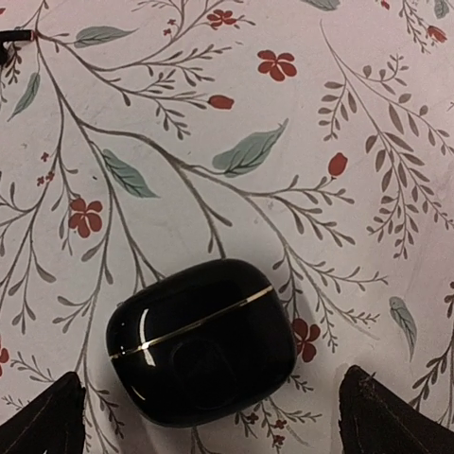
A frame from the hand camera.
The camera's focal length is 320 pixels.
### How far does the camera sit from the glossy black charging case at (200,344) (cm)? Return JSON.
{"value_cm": 8.0}

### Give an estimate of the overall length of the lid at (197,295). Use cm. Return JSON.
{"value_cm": 4.7}

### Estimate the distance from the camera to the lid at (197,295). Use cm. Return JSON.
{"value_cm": 8.5}

